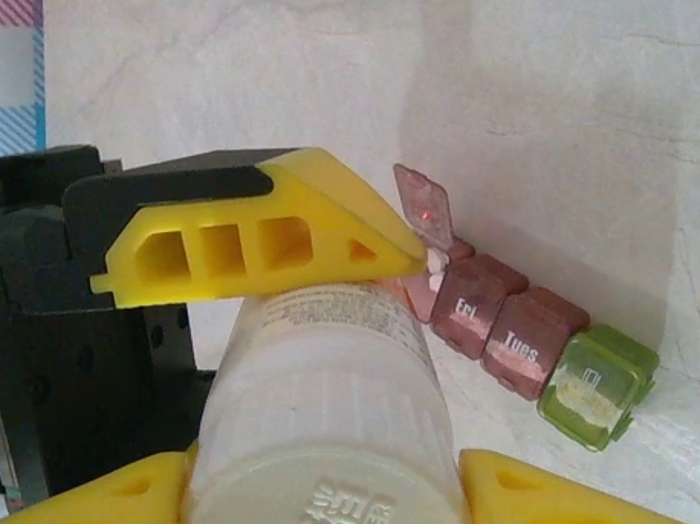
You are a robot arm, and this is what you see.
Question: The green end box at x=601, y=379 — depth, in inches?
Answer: ~8.5 inches.

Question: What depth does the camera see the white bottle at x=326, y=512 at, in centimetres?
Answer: ~7.9 centimetres.

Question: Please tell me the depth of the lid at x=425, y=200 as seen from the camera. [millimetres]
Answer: ~245 millimetres.

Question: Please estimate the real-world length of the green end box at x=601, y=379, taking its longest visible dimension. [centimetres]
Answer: ~4.3 centimetres.

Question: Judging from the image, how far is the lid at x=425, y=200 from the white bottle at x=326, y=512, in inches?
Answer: ~7.1 inches.

